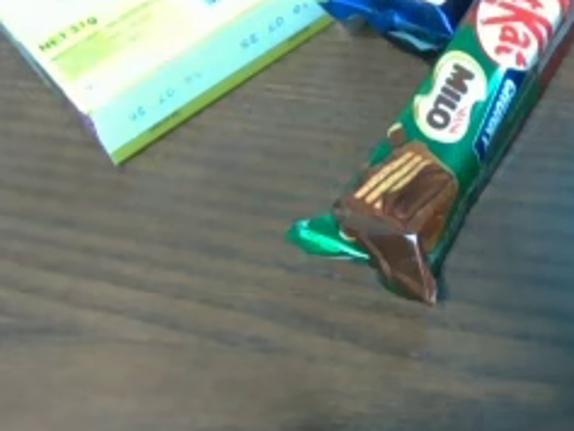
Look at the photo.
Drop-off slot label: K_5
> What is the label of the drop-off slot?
K_5
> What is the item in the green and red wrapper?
A KitKat Chunky Milo bar
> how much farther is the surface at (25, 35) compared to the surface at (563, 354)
The difference in camera distance, the surface at (25, 35) minus the surface at (563, 354), is 4.5 cm.
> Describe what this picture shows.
A wrapped chocolate bar, a pale yellow-green package with printed dates and part of a shiny blue wrapper lie on a dark wooden surface.
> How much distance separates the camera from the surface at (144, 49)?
In this image, the depth of the surface at (144, 49) is roughly 21.3 cm.
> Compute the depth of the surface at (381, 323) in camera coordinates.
The depth of the surface at (381, 323) is 18.9 cm.
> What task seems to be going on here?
Packaged snacks on a table seem to be getting picked up or sorted, though no gripper is in view.
